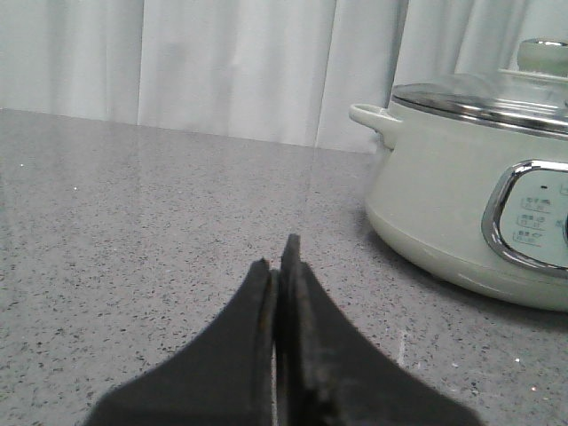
Prompt: Is point (33,45) or the pale knob at (543,55) the nearer one?
Response: The pale knob at (543,55)

Prompt: Is point (452,246) or point (133,126) the nearer one?
Response: Point (452,246)

Prompt: Is point (172,79) or point (513,236) the nearer one?
Response: Point (513,236)

Prompt: Is point (102,193) or point (341,327) the nearer one?
Response: Point (341,327)

